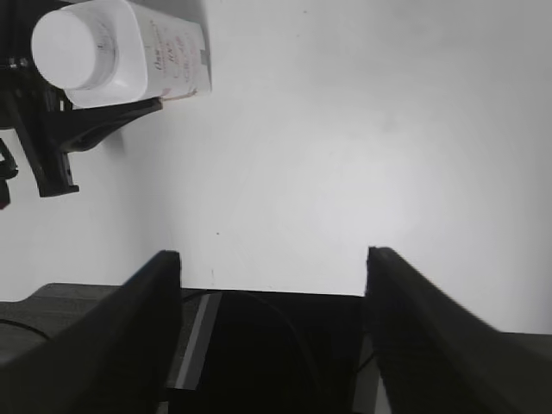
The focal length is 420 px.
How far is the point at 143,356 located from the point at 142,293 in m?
0.013

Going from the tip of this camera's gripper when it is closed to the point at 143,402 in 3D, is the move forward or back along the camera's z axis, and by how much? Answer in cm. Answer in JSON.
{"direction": "back", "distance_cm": 3.1}

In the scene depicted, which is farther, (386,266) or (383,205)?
(383,205)

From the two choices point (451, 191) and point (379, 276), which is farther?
point (451, 191)

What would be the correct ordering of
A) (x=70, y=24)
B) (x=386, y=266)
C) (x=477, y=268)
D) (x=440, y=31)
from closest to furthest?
(x=386, y=266) < (x=70, y=24) < (x=440, y=31) < (x=477, y=268)

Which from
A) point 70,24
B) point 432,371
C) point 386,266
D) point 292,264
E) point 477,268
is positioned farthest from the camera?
point 292,264

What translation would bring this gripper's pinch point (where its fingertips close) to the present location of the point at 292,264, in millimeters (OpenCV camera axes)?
(14, 36, 232)

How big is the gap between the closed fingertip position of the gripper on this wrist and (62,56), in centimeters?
16.9

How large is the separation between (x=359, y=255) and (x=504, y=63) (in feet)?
0.554

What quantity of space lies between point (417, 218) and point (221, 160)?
159 millimetres

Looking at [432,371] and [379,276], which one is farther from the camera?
[379,276]

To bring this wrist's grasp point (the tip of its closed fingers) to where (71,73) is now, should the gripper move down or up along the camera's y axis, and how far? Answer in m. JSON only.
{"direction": "up", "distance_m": 0.085}

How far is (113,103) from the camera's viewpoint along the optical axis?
0.247 metres

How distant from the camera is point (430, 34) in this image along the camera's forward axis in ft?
0.925

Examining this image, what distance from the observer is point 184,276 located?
0.384m

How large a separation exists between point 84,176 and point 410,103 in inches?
11.10

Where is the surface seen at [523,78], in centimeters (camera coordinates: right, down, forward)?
(15.9, -7.3, 27.6)

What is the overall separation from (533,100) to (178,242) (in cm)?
29.2

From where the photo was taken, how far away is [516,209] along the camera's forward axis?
299mm

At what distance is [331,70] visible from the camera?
0.995 feet

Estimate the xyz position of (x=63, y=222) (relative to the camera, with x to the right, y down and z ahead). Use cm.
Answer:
(-20.1, 3.0, 40.0)

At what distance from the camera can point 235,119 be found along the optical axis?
0.330 meters

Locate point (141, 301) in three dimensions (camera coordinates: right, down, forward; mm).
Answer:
(-29, 23, 89)

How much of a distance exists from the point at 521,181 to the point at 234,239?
22.1 cm

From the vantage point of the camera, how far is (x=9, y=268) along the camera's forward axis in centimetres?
43.2

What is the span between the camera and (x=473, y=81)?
0.930 feet

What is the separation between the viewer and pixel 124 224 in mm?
384
